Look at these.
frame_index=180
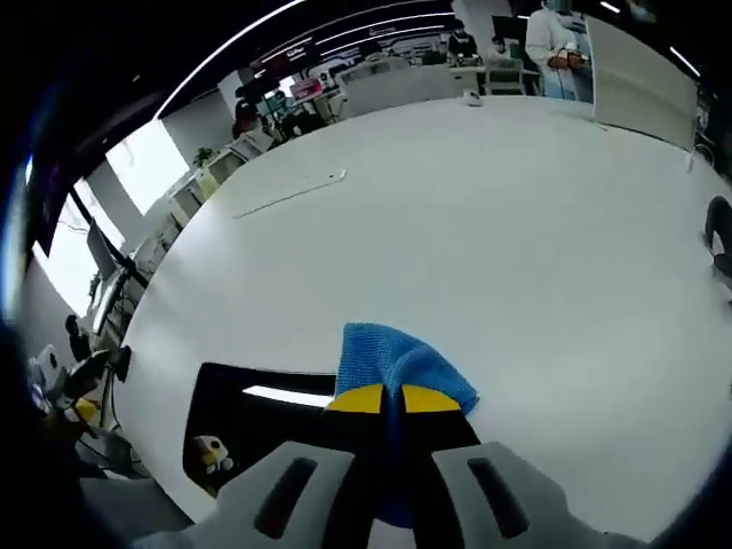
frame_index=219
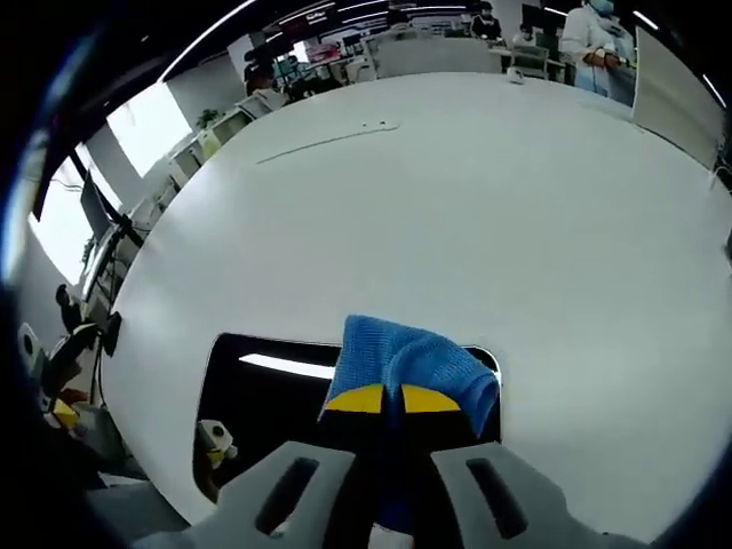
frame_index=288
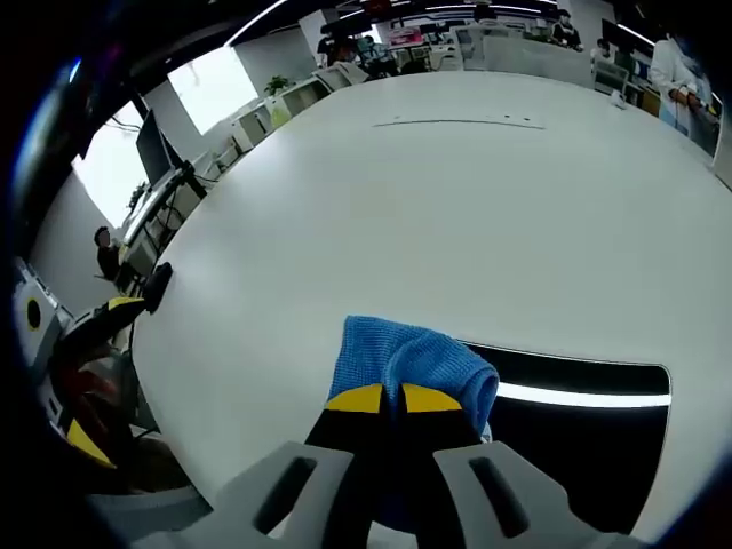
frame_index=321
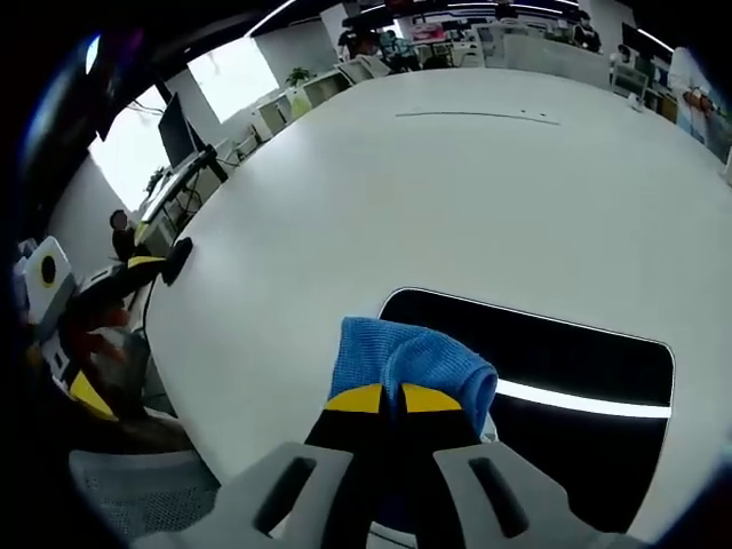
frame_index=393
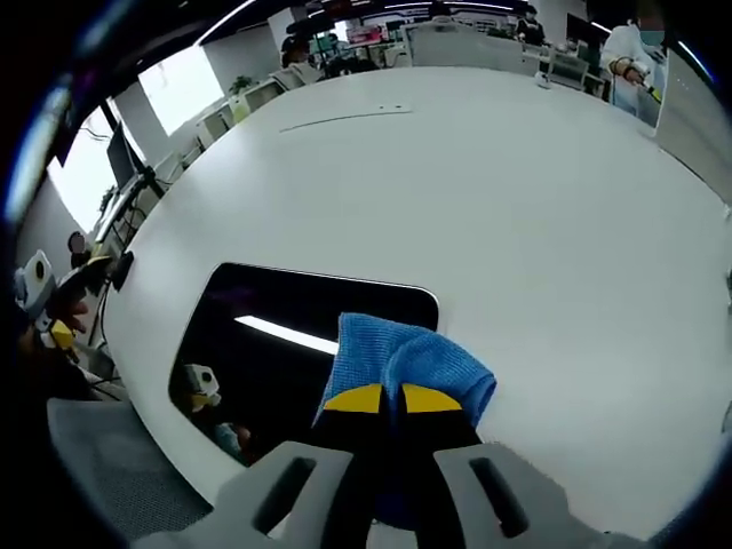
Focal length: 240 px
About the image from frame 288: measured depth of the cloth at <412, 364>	11 centimetres
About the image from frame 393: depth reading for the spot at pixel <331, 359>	15 centimetres
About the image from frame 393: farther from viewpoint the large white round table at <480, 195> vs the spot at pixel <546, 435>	the large white round table at <480, 195>
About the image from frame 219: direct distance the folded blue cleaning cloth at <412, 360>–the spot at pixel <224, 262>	25 centimetres
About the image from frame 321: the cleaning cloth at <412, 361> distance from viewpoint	11 centimetres
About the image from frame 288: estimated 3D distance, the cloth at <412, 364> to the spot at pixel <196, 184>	96 centimetres
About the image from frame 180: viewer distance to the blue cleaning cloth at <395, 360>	12 centimetres
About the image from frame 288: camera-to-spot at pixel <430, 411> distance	8 centimetres
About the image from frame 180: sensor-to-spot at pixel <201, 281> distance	37 centimetres
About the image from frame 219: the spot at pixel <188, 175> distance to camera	306 centimetres
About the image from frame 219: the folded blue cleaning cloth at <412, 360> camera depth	11 centimetres
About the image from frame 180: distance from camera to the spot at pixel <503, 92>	168 centimetres
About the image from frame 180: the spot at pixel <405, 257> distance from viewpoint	25 centimetres
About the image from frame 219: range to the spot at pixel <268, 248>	24 centimetres
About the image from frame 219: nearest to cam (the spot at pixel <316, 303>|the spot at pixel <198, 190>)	the spot at pixel <316, 303>
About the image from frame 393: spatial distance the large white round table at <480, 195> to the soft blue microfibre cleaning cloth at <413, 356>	17 centimetres
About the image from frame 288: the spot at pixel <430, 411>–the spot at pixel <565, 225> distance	19 centimetres
